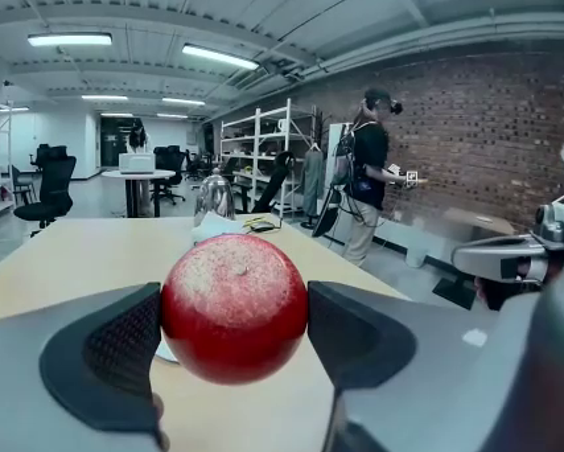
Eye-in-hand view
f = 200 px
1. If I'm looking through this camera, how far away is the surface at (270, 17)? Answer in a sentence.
The z-distance from the camera to the surface at (270, 17) is 1.71 m.
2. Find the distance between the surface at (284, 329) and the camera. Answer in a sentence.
From the lens, the surface at (284, 329) is about 0.08 m away.
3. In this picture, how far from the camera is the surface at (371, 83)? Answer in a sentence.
From where the picture was taken, the surface at (371, 83) is about 2.40 m away.
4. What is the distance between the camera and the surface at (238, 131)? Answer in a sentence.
From where the picture was taken, the surface at (238, 131) is about 4.60 m away.
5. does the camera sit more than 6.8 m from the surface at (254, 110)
No.
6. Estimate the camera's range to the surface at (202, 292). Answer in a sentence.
The z-distance from the camera to the surface at (202, 292) is 0.07 m.
